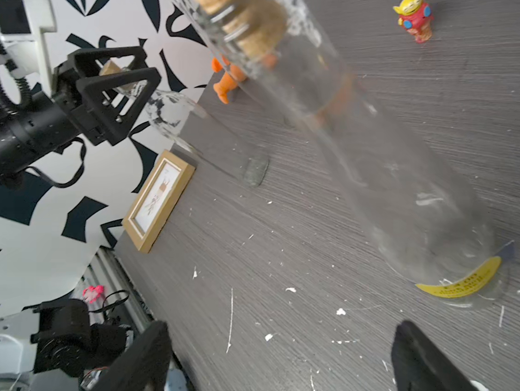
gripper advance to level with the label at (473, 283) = 8.7 cm
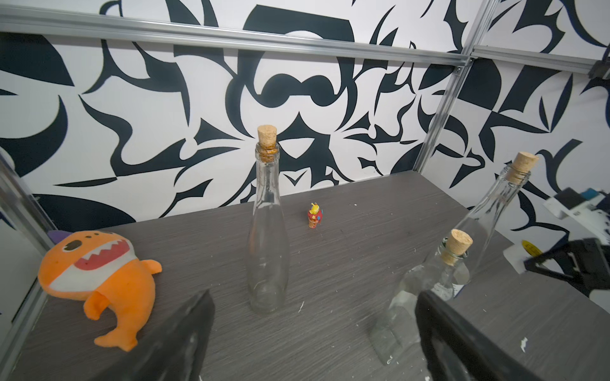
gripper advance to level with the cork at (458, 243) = 12.2 cm
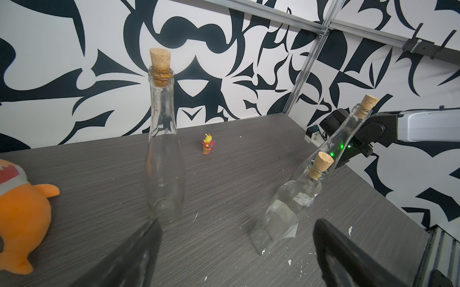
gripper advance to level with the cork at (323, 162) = 12.4 cm
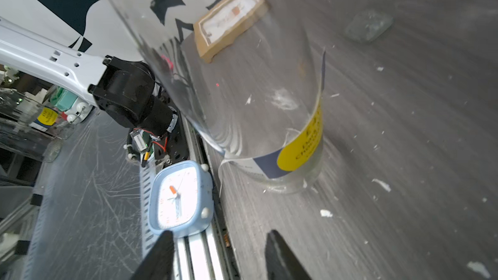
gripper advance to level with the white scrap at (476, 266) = 3.4 cm
